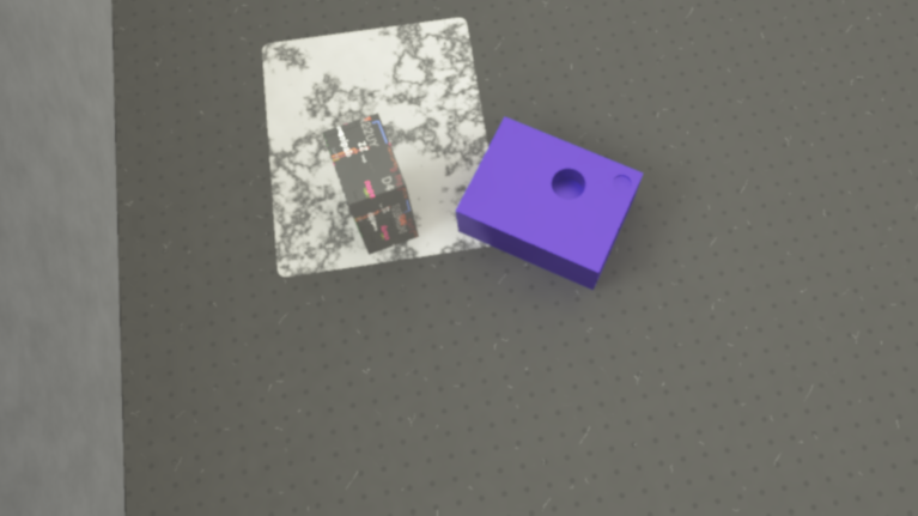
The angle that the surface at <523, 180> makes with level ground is 0 degrees.
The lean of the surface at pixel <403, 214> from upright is 0 degrees.
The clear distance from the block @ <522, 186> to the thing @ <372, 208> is 4.2 cm.
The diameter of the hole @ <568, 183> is 3.5 cm.
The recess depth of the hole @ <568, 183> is 2.5 cm.
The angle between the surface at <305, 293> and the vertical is 90 degrees.
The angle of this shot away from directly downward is 20 degrees.
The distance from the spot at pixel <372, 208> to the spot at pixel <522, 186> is 15.8 cm.
